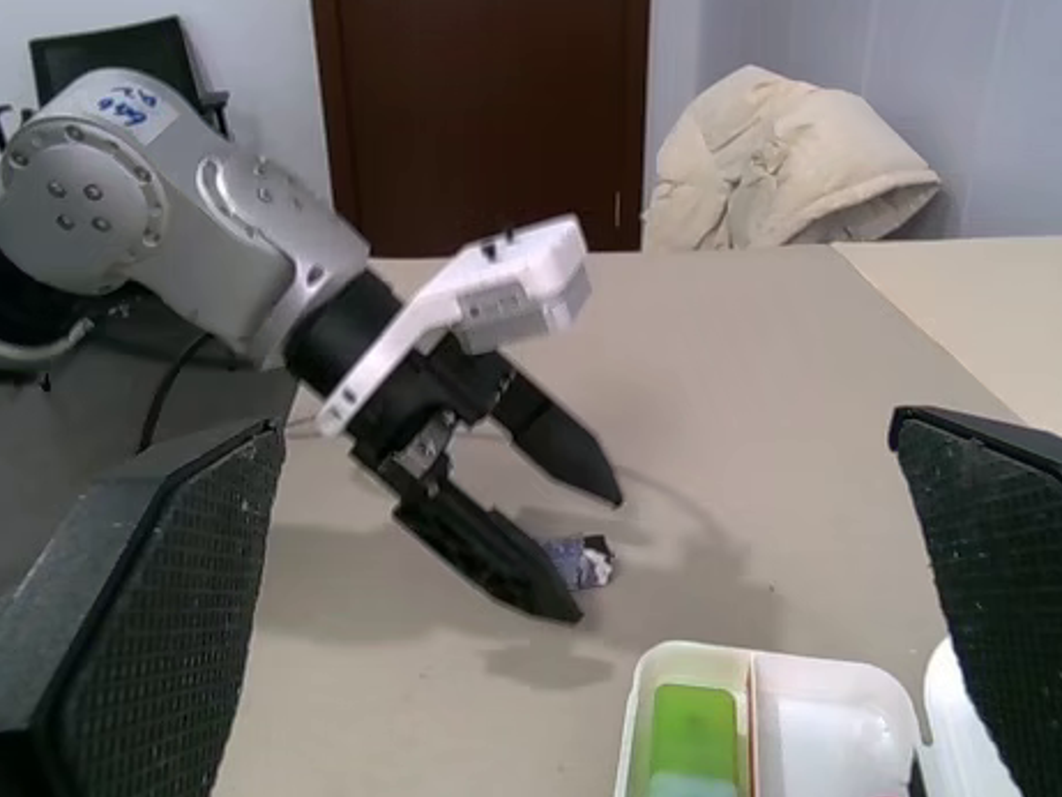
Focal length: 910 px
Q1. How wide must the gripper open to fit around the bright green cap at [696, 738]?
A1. Around 1.0 inches.

